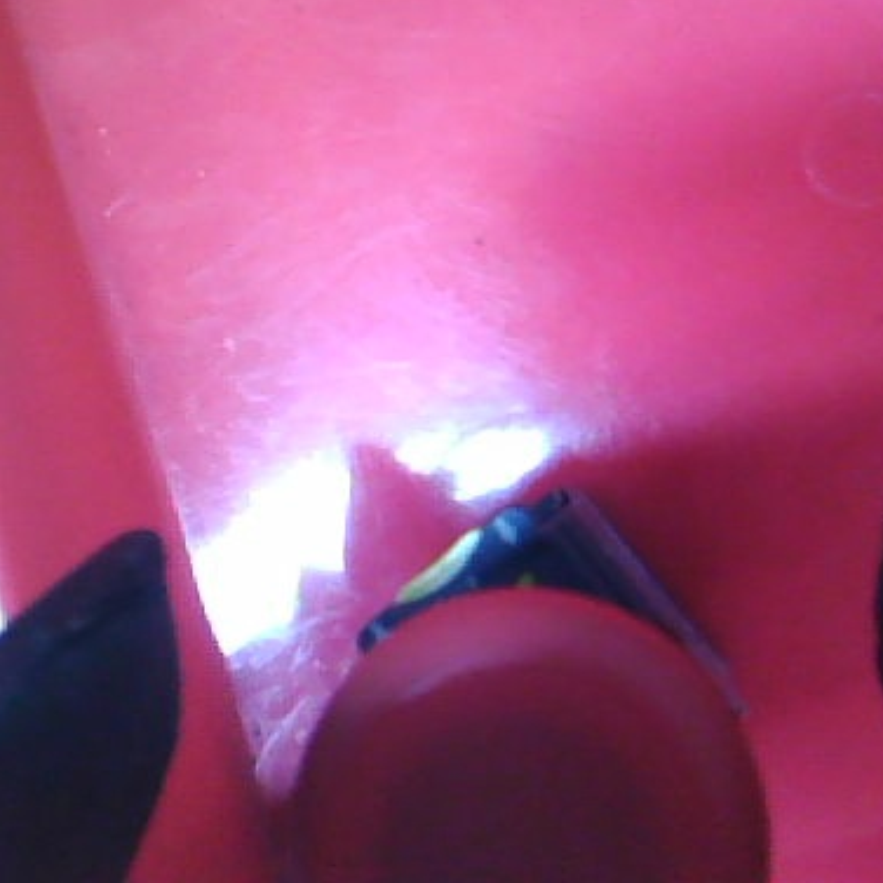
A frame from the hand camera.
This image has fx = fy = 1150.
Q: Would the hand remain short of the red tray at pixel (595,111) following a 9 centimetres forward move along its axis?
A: No
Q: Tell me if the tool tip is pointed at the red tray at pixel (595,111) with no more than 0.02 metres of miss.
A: No
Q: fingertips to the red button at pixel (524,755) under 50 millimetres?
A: Yes
